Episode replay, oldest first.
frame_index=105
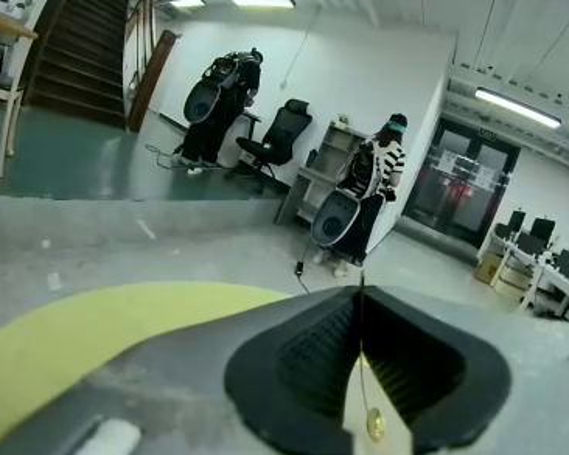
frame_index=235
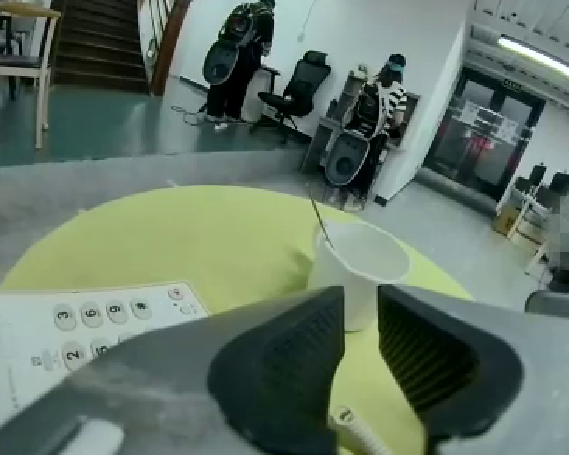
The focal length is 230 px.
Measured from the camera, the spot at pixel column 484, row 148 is 3.22 m away.
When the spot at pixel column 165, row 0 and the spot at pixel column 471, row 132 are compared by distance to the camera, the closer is the spot at pixel column 165, row 0.
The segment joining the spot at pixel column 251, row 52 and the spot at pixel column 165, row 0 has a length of 2.05 m.
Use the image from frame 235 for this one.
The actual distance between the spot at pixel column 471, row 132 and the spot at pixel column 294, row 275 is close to 4.87 m.
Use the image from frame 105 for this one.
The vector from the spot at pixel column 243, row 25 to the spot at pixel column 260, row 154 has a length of 2.78 m.
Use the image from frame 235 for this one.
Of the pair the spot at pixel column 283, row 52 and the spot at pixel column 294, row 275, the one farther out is the spot at pixel column 283, row 52.
